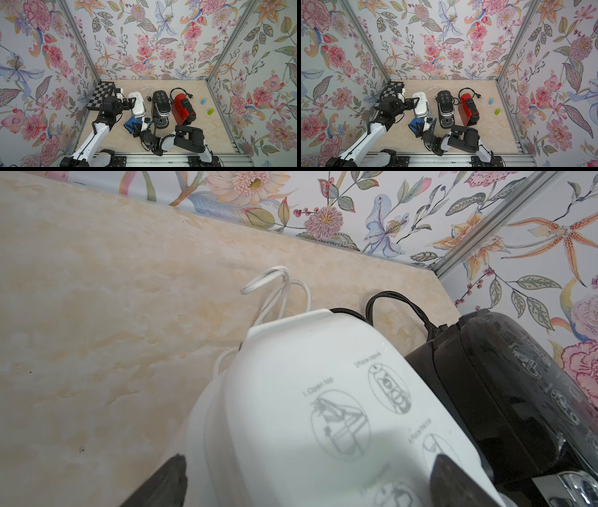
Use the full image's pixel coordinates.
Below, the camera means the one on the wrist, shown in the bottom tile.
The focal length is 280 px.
The white lid at 316,399: lateral and vertical shift needed to align the TCP? A rough figure will do.

Correction is 2mm to the right and 21mm up.

How far ahead of the fingertips, along the approach axis, is the white lid at 316,399? A rough figure will do.

Approximately 10mm.

